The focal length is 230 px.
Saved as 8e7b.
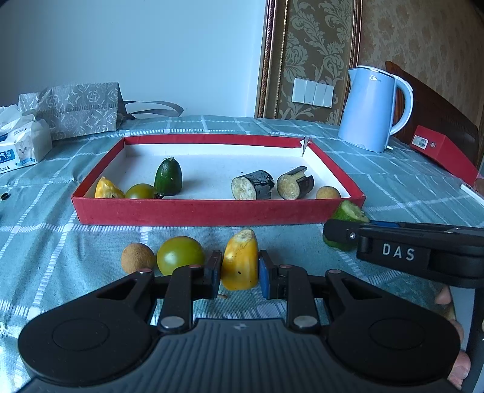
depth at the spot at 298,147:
15.1 in
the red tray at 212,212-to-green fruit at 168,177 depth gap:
1.3 in
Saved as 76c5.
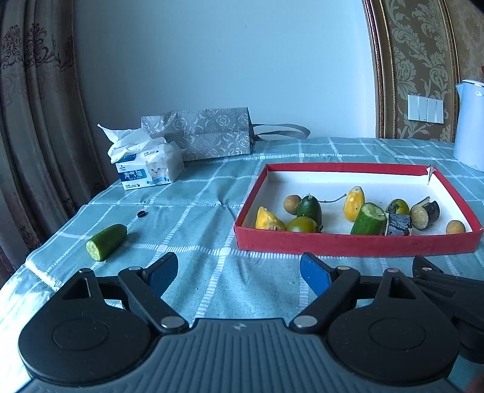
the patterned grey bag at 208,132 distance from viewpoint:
21.3 in
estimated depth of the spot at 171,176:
18.1 in
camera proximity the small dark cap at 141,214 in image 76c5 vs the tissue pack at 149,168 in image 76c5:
the small dark cap
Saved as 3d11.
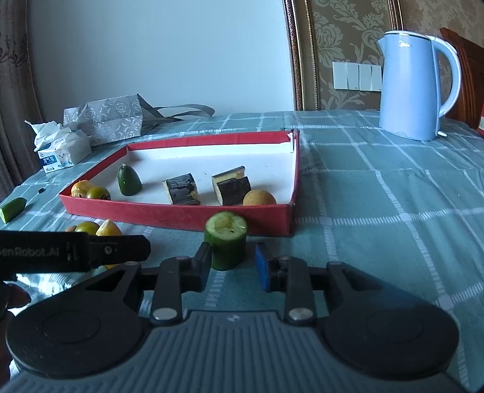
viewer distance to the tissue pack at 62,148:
17.1 in
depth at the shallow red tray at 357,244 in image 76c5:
8.0 in
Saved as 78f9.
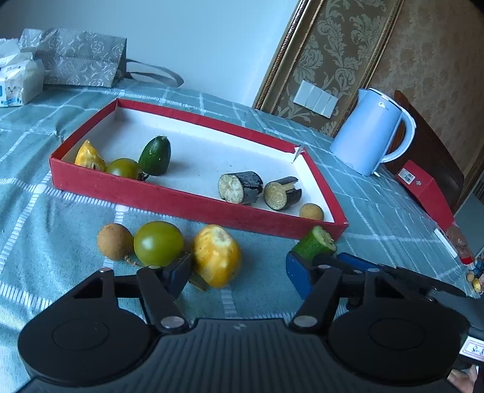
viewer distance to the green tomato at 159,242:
5.3 in
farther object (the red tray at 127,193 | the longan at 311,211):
the longan
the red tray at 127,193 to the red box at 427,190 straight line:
32.8 in
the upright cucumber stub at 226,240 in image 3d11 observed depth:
5.9 in
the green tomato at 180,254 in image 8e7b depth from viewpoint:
5.7 in
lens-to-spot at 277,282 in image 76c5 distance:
8.2 in
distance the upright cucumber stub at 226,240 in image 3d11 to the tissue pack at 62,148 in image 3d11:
21.0 in
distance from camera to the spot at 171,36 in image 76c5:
26.6 in
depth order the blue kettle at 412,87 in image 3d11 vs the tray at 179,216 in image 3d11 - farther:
the blue kettle
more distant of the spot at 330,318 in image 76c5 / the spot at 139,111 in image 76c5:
the spot at 139,111 in image 76c5
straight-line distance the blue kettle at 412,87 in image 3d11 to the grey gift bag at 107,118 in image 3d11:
29.4 in
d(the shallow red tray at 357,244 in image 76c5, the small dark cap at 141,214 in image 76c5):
12.8 in
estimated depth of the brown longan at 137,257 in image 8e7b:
5.8 in
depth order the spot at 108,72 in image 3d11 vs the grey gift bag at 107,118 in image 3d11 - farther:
the spot at 108,72 in image 3d11
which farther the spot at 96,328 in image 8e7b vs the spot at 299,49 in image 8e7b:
the spot at 299,49 in image 8e7b
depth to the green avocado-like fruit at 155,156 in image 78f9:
8.3 in
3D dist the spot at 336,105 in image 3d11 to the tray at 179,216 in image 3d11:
25.7 in
